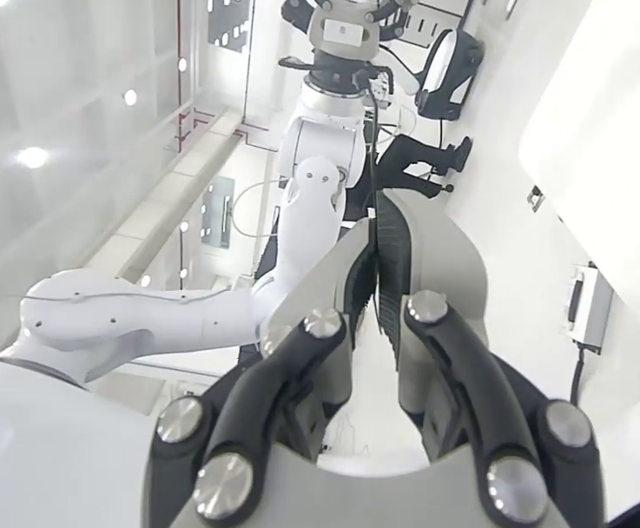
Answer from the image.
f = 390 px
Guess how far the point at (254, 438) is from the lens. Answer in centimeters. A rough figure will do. 7cm
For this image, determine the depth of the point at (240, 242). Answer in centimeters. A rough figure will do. 731cm
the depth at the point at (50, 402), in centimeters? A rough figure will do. 40cm
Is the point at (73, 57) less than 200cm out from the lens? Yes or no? no
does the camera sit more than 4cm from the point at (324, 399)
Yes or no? yes
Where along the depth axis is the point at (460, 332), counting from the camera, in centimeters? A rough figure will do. 8cm
